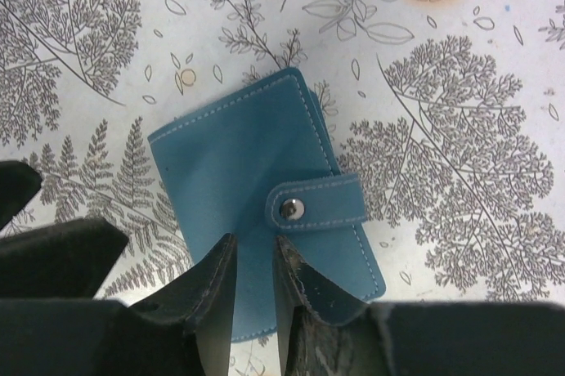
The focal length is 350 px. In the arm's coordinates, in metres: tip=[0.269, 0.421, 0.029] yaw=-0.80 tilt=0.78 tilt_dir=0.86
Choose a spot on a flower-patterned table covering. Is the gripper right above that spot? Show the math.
Flower-patterned table covering: pixel (453, 82)
Spot straight below the gripper: (254, 241)
Gap right in the image ≈ 0.087 m
Gap up in the image ≈ 0.069 m
Image right, in the arm's axes = (cos(yaw), sin(yaw)) = (cos(-0.80), sin(-0.80)) = (0.697, -0.717)
Image up, in the arm's axes = (-sin(yaw), cos(yaw)) = (0.717, 0.697)
Move = gap right · image right + gap up · image up = 0.087 · (0.697, -0.717) + 0.069 · (0.717, 0.697) = (0.110, -0.014) m
New position = tip + move = (0.269, 0.421) + (0.110, -0.014) = (0.379, 0.407) m
Length of the move = √(0.110² + (-0.014)²) = 0.111 m
Lined up (within 0.02 m)? 0.111 ≥ 0.02, so no
